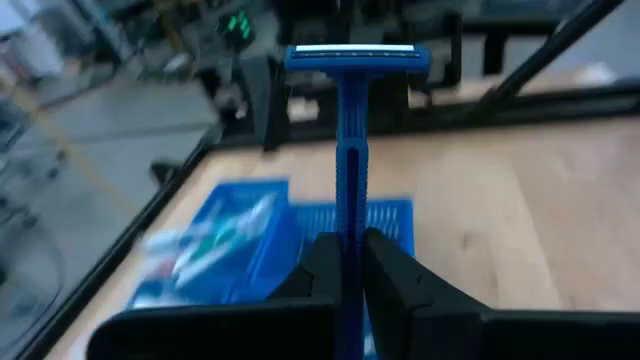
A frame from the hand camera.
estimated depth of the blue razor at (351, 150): 9.0 centimetres.
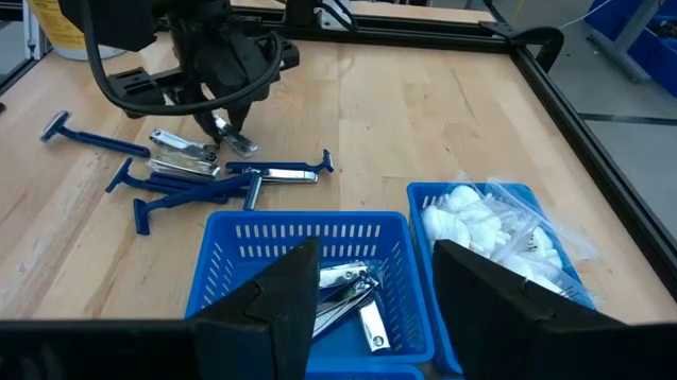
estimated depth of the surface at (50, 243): 29.5 centimetres.
